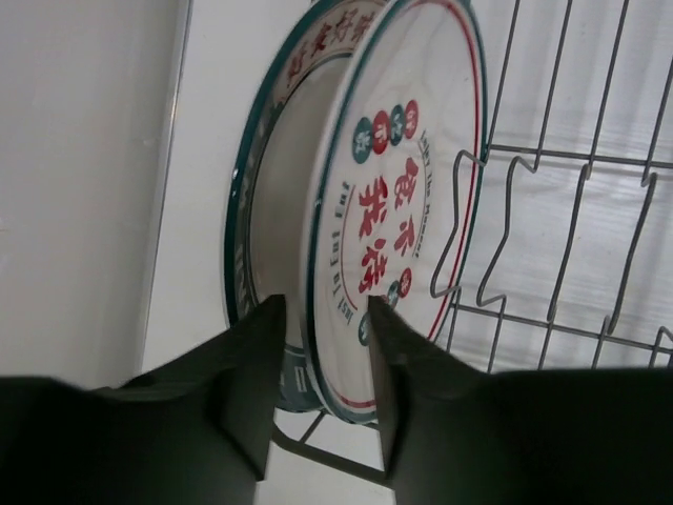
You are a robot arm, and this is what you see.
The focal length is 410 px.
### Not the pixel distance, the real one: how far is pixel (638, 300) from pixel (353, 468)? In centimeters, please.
The real-world distance between pixel (638, 300) and pixel (353, 468) is approximately 21.3 centimeters.

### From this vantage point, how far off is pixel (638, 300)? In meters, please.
From the lens, pixel (638, 300) is about 0.268 meters away.

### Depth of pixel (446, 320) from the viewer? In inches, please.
Along the camera's viewing axis, pixel (446, 320) is 12.0 inches out.

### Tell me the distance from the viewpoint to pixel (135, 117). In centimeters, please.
Pixel (135, 117) appears at a camera distance of 37.7 centimeters.

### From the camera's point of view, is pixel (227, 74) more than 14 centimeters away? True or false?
True.

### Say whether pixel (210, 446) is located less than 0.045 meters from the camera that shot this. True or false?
False.

